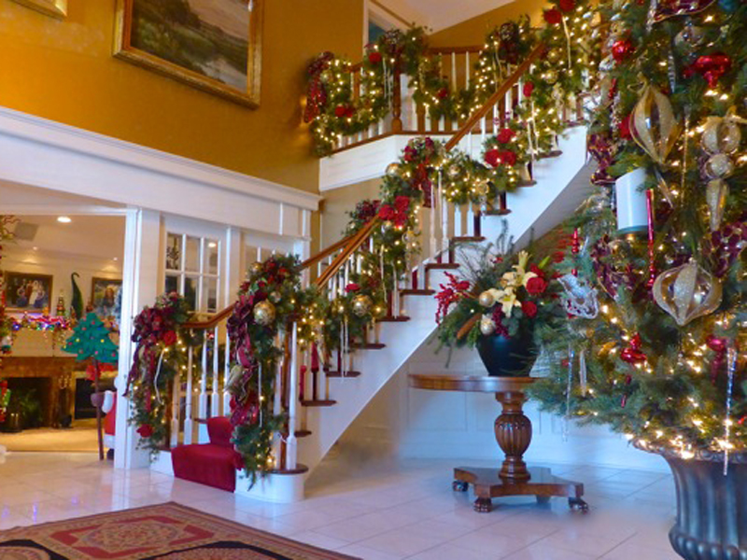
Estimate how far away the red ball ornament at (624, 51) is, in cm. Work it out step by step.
Opposite edges: (620, 38), (620, 62)
Real size: about 7.8 cm
Apparent size = 62 - 38 = 24 px
Focal length: about 620 px
Distance from the camera = focal length * real size / apparent size = 620 * 7.8 / 24 = 201.5 cm
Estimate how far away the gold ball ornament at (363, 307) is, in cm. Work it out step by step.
Opposite edges: (361, 294), (361, 316)
Real size: about 14.4 cm
Apparent size = 316 - 294 = 22 px
Distance from the camera = focal length * real size / apparent size = 620 * 14.4 / 22 = 405.8 cm
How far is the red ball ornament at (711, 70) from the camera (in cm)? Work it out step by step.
Opposite edges: (702, 77), (727, 55)
Real size: about 9.3 cm
Apparent size = sqrt((727 - 702)^2 + (77 - 55)^2) = 33 px
Distance from the camera = focal length * real size / apparent size = 620 * 9.3 / 33 = 174.7 cm
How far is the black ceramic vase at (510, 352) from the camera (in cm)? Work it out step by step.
Opposite edges: (477, 351), (537, 351)
Real size: about 35.7 cm
Apparent size = 537 - 477 = 60 px
Distance from the camera = focal length * real size / apparent size = 620 * 35.7 / 60 = 368.9 cm
